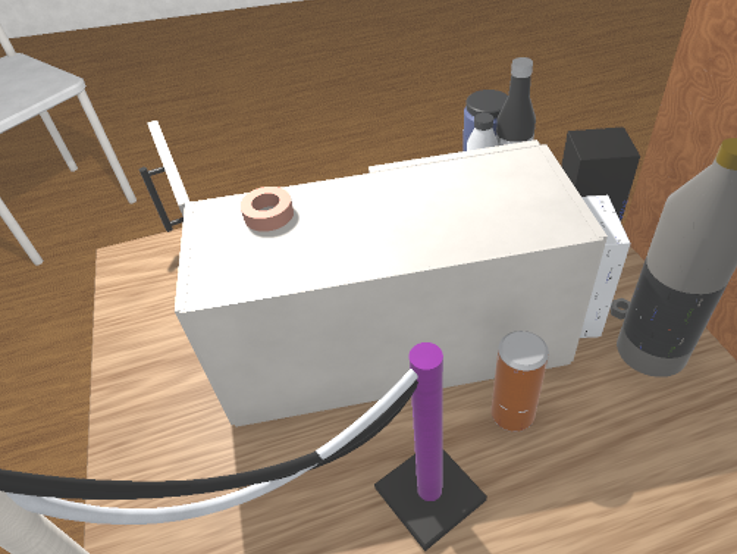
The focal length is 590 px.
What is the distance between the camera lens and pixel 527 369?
1.989 feet

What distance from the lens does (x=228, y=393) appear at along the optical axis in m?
0.689

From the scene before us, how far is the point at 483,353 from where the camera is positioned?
2.340 feet

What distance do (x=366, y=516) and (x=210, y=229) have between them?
0.365m

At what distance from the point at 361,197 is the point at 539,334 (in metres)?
0.269

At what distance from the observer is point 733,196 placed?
55.7cm

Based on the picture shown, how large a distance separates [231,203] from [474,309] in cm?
31.2

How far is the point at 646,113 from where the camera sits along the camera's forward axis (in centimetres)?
227.9

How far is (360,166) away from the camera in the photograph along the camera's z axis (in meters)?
2.194

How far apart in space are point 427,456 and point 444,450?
12.2 centimetres

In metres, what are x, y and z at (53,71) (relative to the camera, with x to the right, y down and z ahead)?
(-1.000, -0.652, 1.906)

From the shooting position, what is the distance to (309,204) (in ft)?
2.261

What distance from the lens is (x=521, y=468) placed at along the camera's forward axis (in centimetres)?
66.7

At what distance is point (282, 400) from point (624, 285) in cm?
51.5

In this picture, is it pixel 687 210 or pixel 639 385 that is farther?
pixel 639 385

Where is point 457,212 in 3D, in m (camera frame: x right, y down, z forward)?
(0.099, -0.072, 0.657)

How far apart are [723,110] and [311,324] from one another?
858 millimetres

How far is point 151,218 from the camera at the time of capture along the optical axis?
208.4 centimetres

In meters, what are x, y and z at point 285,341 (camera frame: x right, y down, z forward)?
(-0.091, 0.071, 0.641)
